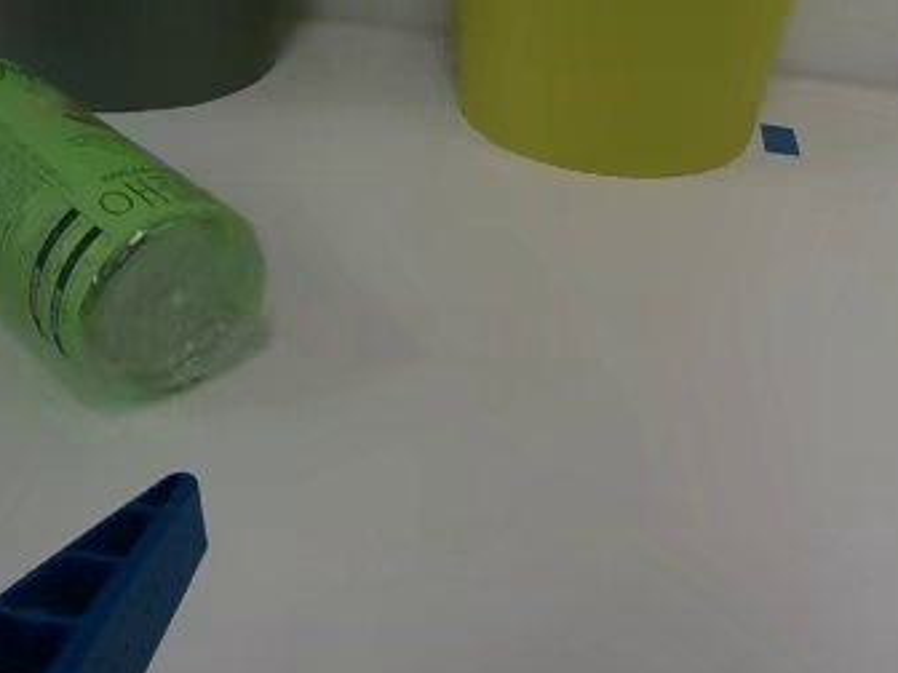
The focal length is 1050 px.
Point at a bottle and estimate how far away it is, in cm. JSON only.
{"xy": [121, 273], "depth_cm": 29.2}
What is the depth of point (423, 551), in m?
0.280
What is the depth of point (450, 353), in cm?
35.9
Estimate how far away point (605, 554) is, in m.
0.287
